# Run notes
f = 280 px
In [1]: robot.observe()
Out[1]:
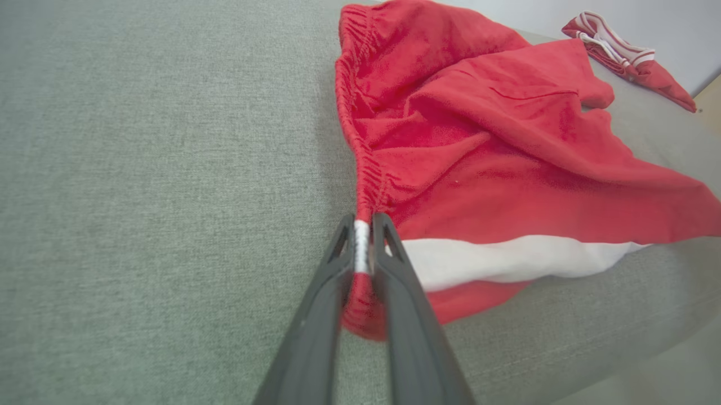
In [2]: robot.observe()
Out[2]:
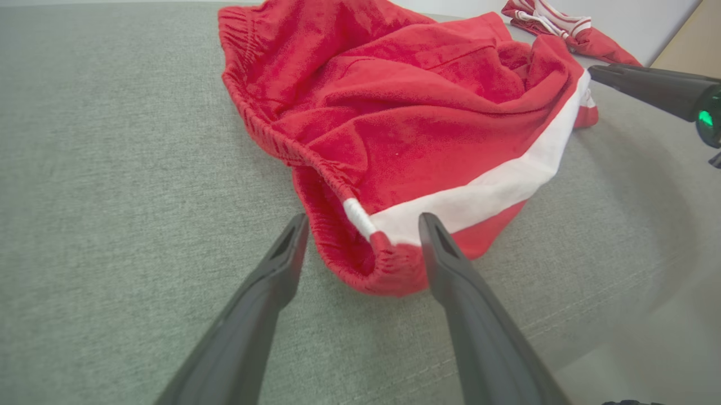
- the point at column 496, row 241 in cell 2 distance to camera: 17 cm
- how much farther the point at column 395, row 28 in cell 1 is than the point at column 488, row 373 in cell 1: 5 cm
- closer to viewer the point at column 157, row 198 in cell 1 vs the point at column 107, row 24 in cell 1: The point at column 157, row 198 in cell 1
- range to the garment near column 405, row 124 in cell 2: 16 cm
